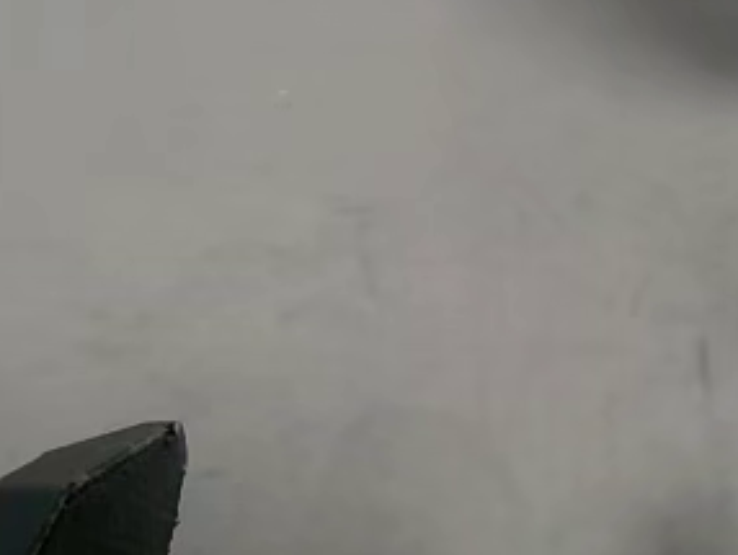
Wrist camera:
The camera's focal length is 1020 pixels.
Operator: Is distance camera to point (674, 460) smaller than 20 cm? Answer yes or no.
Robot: yes
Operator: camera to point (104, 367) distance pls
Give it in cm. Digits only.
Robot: 12.0
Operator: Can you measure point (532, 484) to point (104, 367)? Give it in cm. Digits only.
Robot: 5.1
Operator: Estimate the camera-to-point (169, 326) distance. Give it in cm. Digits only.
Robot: 12.5
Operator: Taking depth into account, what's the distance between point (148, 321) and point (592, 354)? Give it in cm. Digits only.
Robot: 5.4
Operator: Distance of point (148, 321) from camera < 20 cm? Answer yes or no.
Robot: yes
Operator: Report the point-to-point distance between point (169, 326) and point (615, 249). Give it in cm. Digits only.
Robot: 5.9
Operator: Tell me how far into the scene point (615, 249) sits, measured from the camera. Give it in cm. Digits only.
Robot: 13.6
